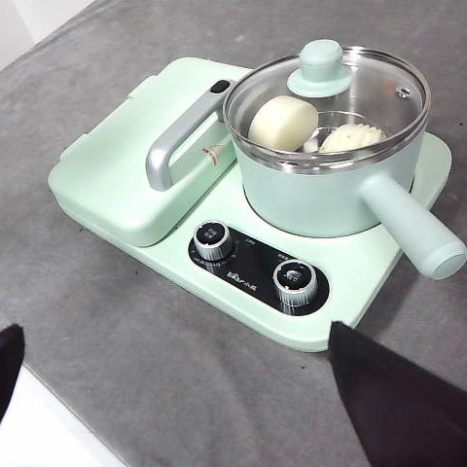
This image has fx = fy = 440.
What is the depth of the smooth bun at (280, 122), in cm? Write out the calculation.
Real span ≈ 5.5 cm
Edge pixels: (258, 111), (309, 136)
Span in the image = √((309 - 258)² + (136 - 111)²) = 57 px
Depth = focal length · real span / span in the image = 440 · 5.5 / 57 = 42.5 cm
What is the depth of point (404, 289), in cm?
39.3
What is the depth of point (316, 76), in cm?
33.5
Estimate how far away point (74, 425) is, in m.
0.392
